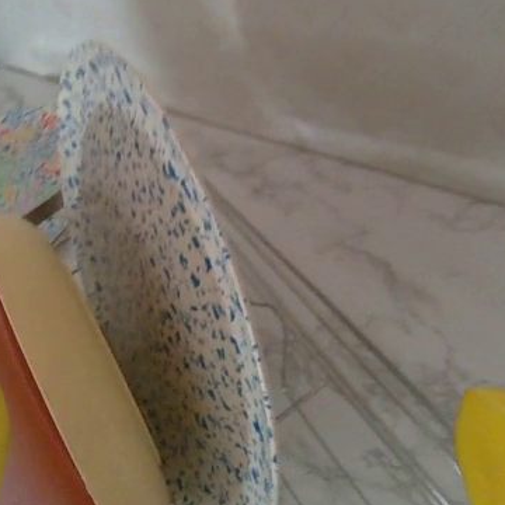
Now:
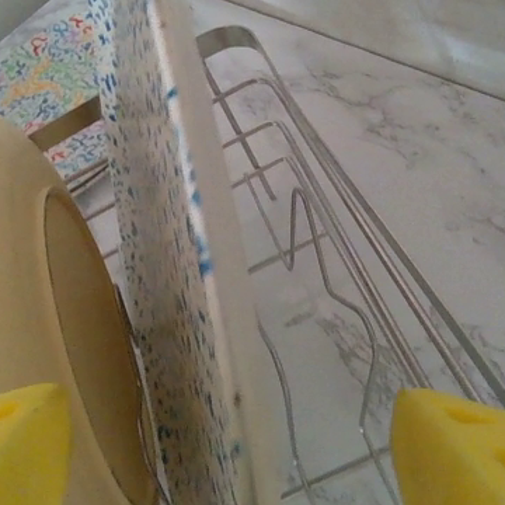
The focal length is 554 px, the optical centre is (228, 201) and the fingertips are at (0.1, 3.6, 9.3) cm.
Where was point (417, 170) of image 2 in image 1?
[291, 216]
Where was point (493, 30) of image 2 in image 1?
[326, 117]
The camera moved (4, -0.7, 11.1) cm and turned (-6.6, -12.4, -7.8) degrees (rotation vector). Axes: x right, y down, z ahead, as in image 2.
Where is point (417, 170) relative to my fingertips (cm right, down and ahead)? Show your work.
In image 1: (291, 216)
Lens distortion: small
Without the rotation = (291, 216) rotated by (6.6, 12.4, 7.8) degrees = (419, 169)
Disparity in x = 419 - 417 = 2 px, too small to triangulate
Depth by eye ~ 31.7 cm
Right of the camera = (x - centre x) * depth / focal length = (417 - 228) * 31.7 / 554 = 10.8 cm
Down from the camera = (y - centre y) * depth / focal length = (170 - 201) * 31.7 / 554 = -1.8 cm
Offset = (right, down, depth) - fingertips = (10.8, -1.8, 31.7) - (0.1, 3.6, 9.3) = (10.7, -5.4, 22.4) cm
Between the fingers? no
